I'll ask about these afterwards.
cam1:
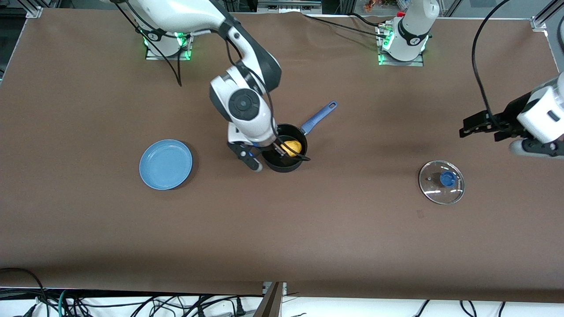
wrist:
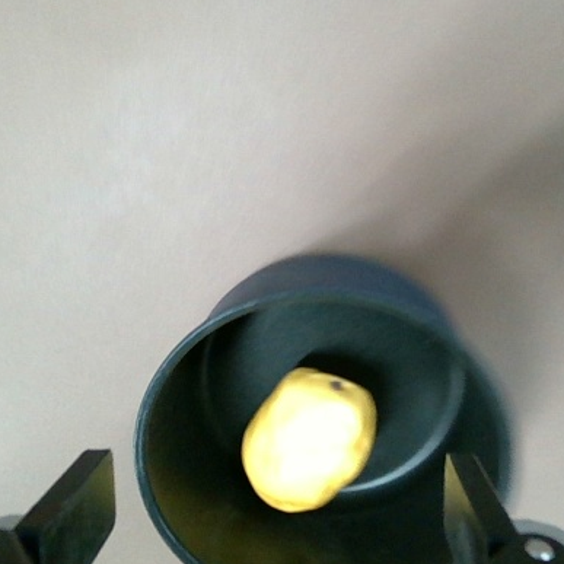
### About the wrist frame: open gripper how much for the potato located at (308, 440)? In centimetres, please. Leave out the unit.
6.0

